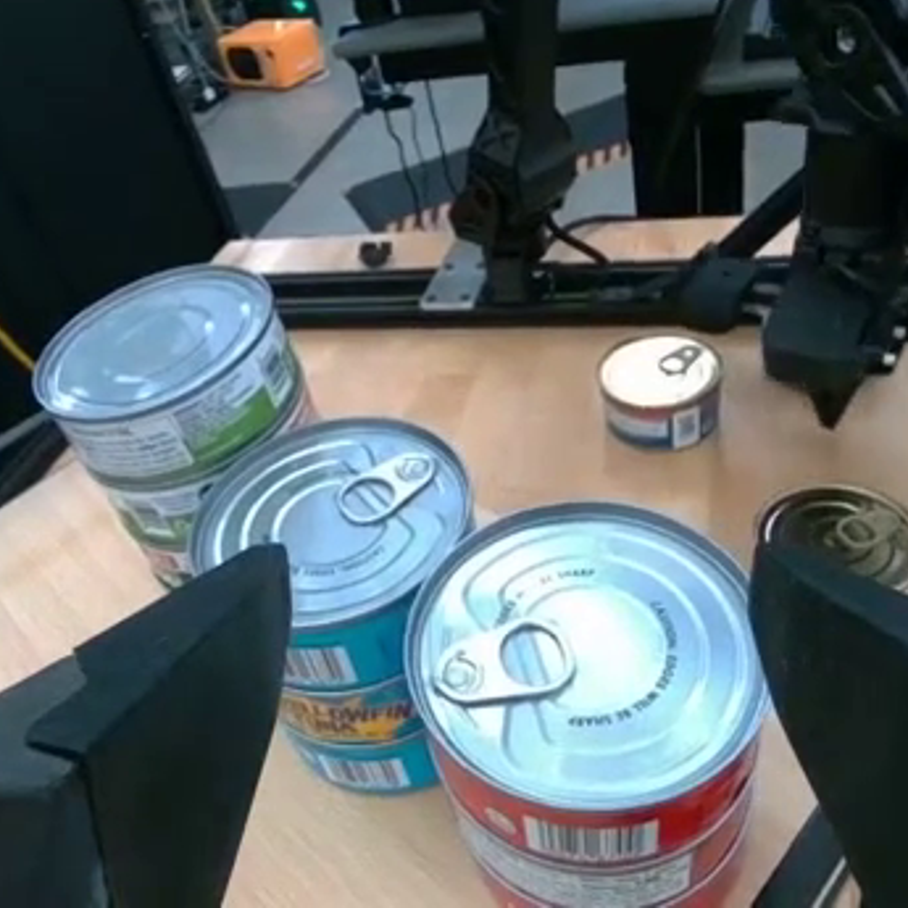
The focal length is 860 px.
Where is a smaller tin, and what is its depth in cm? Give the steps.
Position in the image: (661, 369)
Opposite edges: (601, 392), (719, 392)
Apparent span = 719 − 601 = 118 px
Real span ≈ 8.0 cm
Distance from the camera = focal length × real span ÷ apparent span = 860 × 8.0 ÷ 118 = 58.3 cm
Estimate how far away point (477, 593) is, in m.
0.22
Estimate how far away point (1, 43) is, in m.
1.61
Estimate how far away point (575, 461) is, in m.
0.61
